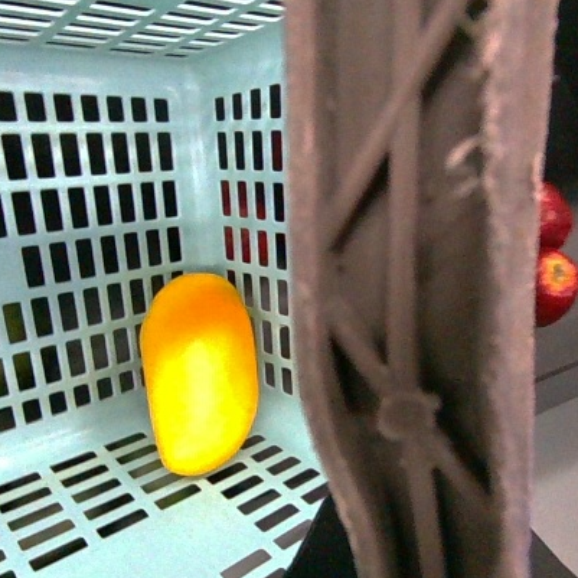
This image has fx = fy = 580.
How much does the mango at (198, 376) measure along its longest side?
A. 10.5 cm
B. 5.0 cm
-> A.
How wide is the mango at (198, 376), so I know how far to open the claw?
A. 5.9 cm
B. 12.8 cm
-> A.
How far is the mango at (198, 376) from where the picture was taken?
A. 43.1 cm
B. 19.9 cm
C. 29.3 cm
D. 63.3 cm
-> C.
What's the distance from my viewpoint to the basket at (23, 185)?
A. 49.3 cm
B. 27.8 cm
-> B.
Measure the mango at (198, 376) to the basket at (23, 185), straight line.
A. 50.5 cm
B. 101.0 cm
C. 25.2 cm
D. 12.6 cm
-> D.
